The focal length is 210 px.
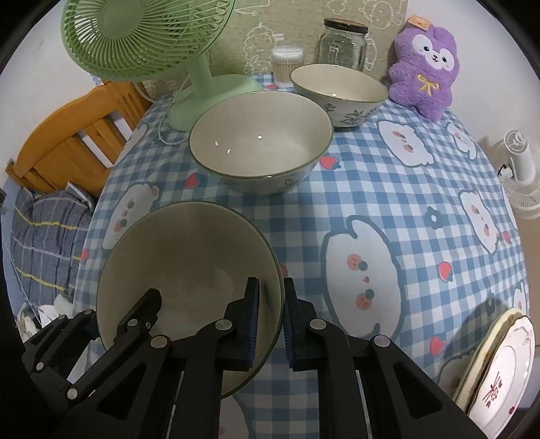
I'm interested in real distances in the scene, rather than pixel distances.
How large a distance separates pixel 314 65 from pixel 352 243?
25.3 cm

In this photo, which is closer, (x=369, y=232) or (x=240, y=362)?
(x=240, y=362)

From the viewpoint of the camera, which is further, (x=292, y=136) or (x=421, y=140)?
(x=421, y=140)

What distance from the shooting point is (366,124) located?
0.834 ft

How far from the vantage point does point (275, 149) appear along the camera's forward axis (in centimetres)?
20.4

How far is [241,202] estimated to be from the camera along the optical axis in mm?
211

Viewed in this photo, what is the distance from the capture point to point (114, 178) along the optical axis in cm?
25.0

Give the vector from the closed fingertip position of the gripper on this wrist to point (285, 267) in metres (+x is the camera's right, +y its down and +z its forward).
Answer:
(0.013, -0.005, 0.050)

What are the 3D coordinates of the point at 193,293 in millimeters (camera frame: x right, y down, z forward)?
(-60, 50, 154)

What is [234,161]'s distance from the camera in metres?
0.197

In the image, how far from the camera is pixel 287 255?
0.604ft

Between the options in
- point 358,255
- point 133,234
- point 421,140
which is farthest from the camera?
point 421,140

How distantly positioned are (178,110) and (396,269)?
37.6 centimetres

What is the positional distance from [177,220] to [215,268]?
4.6 centimetres

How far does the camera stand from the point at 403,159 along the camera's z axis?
0.223 metres

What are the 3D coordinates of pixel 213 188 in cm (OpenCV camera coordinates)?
(-6.1, -4.8, 22.2)

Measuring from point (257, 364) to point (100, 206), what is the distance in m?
0.298

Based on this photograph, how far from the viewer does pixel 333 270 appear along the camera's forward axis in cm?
17.5

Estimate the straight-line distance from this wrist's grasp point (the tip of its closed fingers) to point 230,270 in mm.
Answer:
35

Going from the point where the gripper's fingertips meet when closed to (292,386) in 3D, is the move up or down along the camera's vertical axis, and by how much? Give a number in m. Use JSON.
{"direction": "down", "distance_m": 0.091}

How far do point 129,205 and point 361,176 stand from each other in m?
0.286

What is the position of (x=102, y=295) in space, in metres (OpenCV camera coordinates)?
(-0.115, 0.044, 0.105)

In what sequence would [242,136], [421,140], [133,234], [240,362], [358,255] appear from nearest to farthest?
1. [240,362]
2. [133,234]
3. [358,255]
4. [242,136]
5. [421,140]

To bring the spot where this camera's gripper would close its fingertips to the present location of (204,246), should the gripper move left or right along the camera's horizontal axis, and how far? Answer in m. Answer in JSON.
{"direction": "left", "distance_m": 0.048}

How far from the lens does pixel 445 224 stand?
0.181 meters

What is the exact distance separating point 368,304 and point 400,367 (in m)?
0.115

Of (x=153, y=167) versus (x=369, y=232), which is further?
(x=153, y=167)
